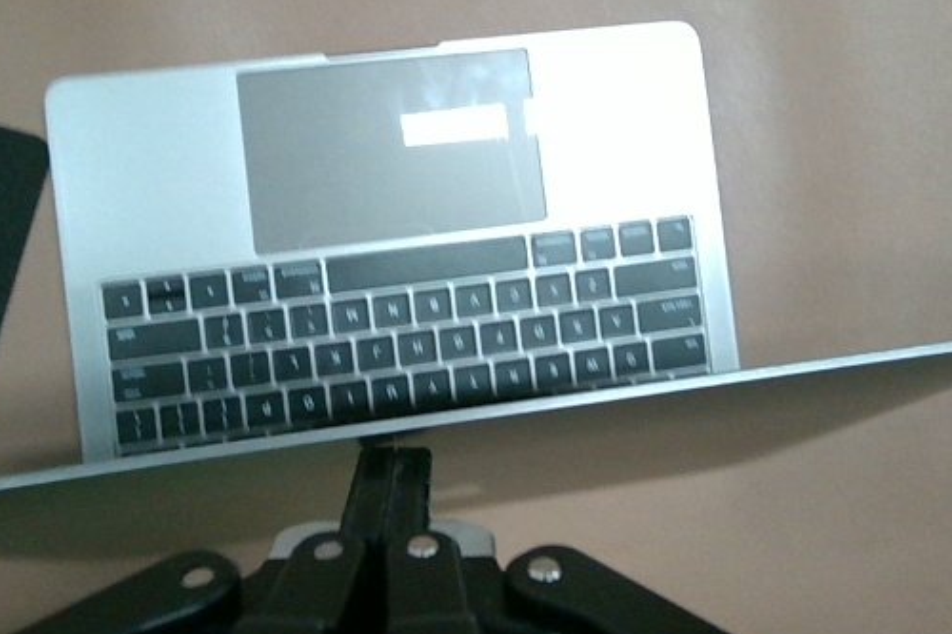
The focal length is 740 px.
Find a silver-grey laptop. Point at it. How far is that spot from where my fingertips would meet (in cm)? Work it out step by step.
Where the fingertips would meet: at (395, 492), depth ≈ 16.4 cm
Silver-grey laptop: at (318, 248), depth ≈ 33.3 cm
Forward = object depth − fingertip depth = 33.3 − 16.4 = 16.9 cm
Right of the fingertips ≈ -4.5 cm
Down from the fingertips ≈ -4.7 cm
Straight-line distance = √(forward² + right² + down²) = √(16.9² + (-4.5)² + (-4.7)²) = 18.1 cm
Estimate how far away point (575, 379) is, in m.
0.341
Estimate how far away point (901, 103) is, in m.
0.368
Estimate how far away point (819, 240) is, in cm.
36.1
